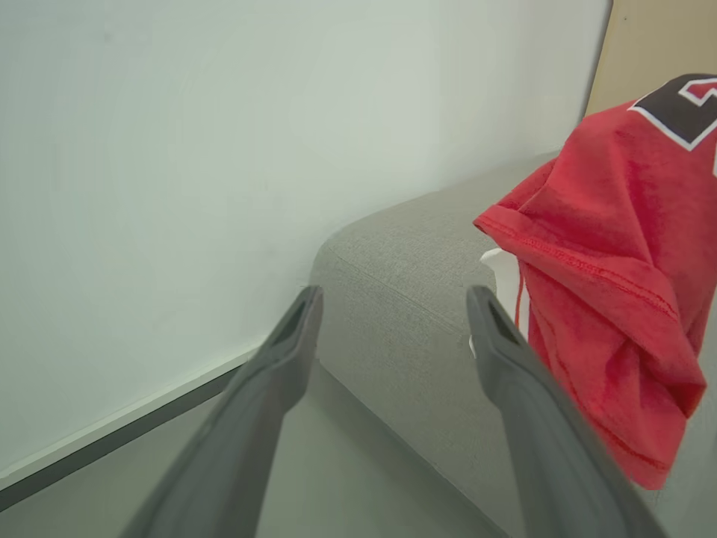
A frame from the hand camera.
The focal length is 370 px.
i need the depth for point (441, 273)
Use millimetres.
The camera is 468 millimeters from point (441, 273).
How far into the scene is point (129, 61), counting from the camera? Use millimetres.
Approximately 456 millimeters.
What is the depth value of point (640, 121)? Use millimetres.
Estimated at 177 millimeters.
is point (541, 94) closer than 500 millimeters to the camera
Nope
Estimate the real-world distance between point (26, 122) and point (405, 409). Use millimetres.
I get 562 millimeters.
distance from camera to point (26, 122)? Use millimetres.
About 418 millimeters from the camera.
What depth would a depth sensor at the camera report for point (90, 428)? Use millimetres.
Point (90, 428) sits about 585 millimeters away.
